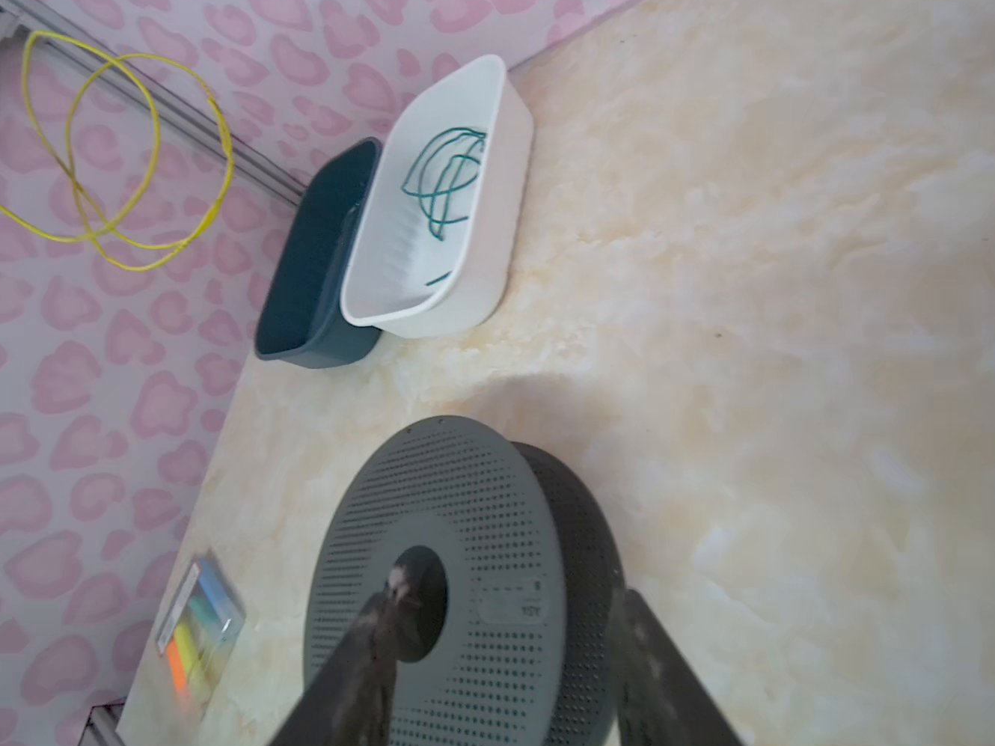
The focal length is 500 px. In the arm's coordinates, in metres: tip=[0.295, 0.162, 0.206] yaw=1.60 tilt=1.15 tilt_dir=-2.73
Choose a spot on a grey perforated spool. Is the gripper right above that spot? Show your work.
Grey perforated spool: pixel (485, 518)
Going straight down, the gripper lands at: (779, 638)
Offset right in the picture ≈ -0.113 m
Offset up in the picture ≈ 0.053 m
Picture right, in the arm's axes = (cos(yaw), sin(yaw)) = (cos(1.60), sin(1.60)) = (-0.029, 1.000)
Picture up, in the arm's axes = (-sin(yaw), cos(yaw)) = (-1.000, -0.029)
Move = offset right * picture right + offset up * picture up = -0.113 * (-0.029, 1.000) + 0.053 * (-1.000, -0.029) = (-0.050, -0.115) m
Target = tip + move = (0.295, 0.162) + (-0.050, -0.115) = (0.245, 0.047) m
Distance to move = sqrt((-0.050)^2 + (-0.115)^2) = 0.125 m
Lined up (within 0.02 m)? 0.125 >= 0.02, so no
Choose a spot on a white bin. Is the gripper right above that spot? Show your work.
White bin: pixel (485, 254)
Going straight down, the gripper lands at: (779, 638)
Offset right in the picture ≈ -0.132 m
Offset up in the picture ≈ 0.245 m
Picture right, in the arm's axes = (cos(yaw), sin(yaw)) = (cos(1.60), sin(1.60)) = (-0.029, 1.000)
Picture up, in the arm's axes = (-sin(yaw), cos(yaw)) = (-1.000, -0.029)
Move = offset right * picture right + offset up * picture up = -0.132 * (-0.029, 1.000) + 0.245 * (-1.000, -0.029) = (-0.241, -0.139) m
Target = tip + move = (0.295, 0.162) + (-0.241, -0.139) = (0.054, 0.023) m
Distance to move = sqrt((-0.241)^2 + (-0.139)^2) = 0.278 m
Lined up (within 0.02 m)? 0.278 >= 0.02, so no
